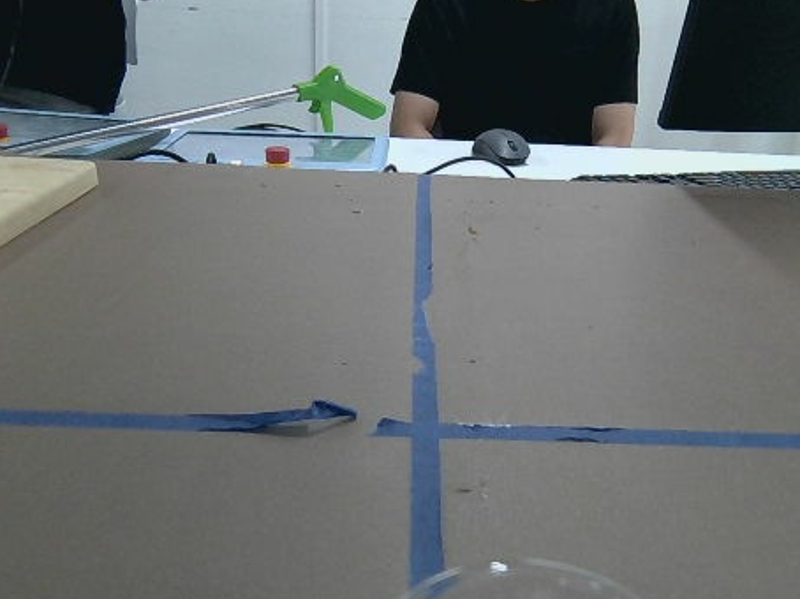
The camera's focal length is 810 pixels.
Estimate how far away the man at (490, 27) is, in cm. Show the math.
Actual size ≈ 44.3 cm
Opposite edges: (410, 24), (637, 33)
Apparent size = √((637 - 410)² + (33 - 24)²) = 227 px
Depth = focal length × actual size / apparent size = 810 × 44.3 / 227 = 158.1 cm
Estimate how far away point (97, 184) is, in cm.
57.9
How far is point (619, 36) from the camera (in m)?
1.566
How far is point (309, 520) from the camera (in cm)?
24.8
